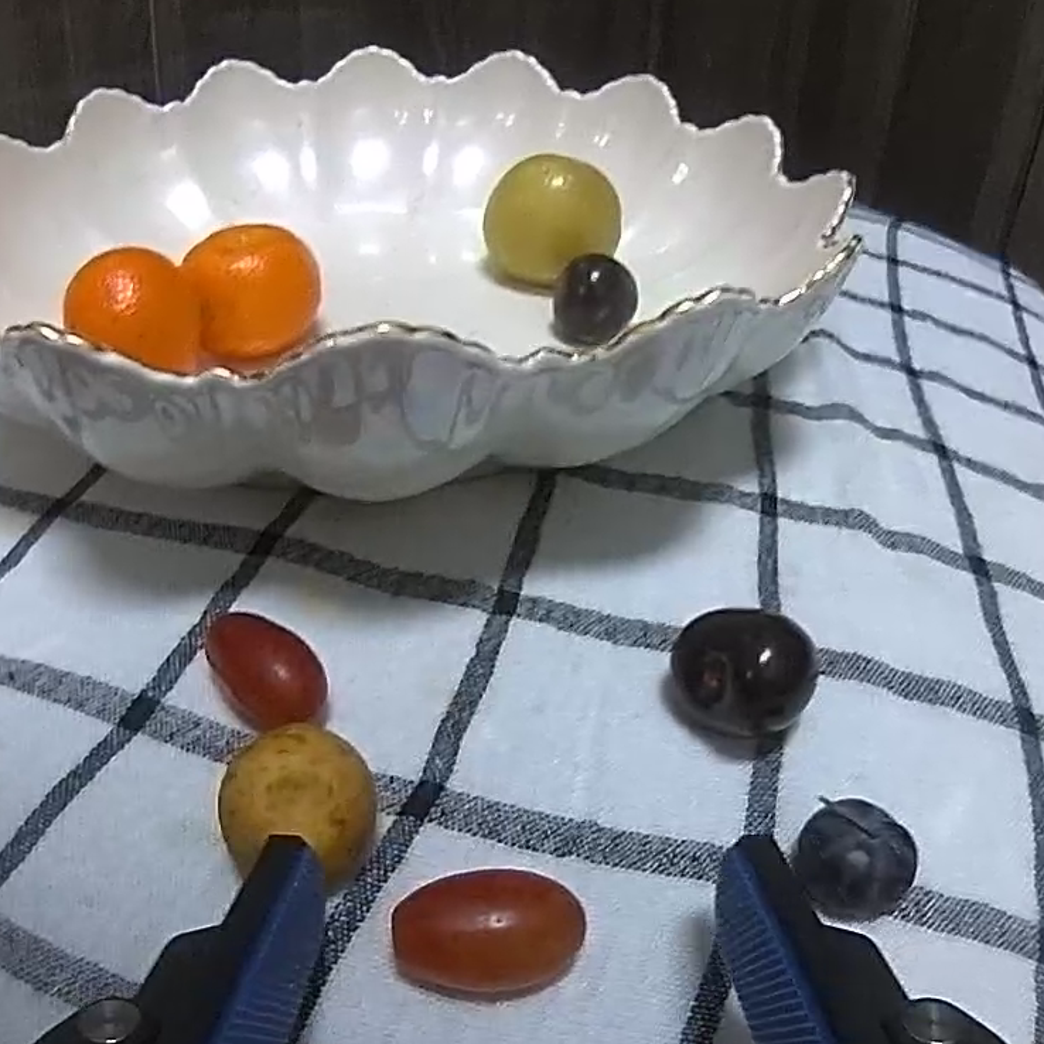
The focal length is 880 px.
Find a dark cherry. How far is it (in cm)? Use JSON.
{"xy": [746, 672], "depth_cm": 15.2}
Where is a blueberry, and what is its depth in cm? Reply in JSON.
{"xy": [856, 852], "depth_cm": 13.4}
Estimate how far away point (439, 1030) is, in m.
0.121
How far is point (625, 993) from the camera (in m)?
0.127
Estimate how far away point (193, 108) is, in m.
0.294
